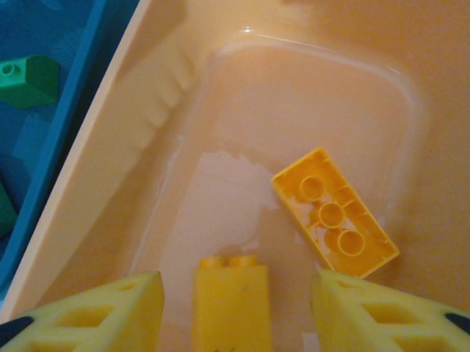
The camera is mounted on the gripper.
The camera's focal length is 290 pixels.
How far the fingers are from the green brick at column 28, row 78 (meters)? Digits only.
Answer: 0.183
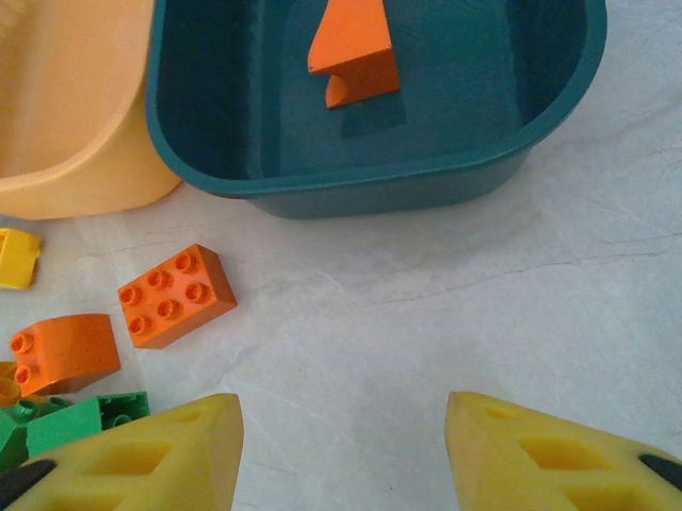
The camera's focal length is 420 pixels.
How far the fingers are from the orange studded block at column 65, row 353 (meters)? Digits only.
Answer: 0.168
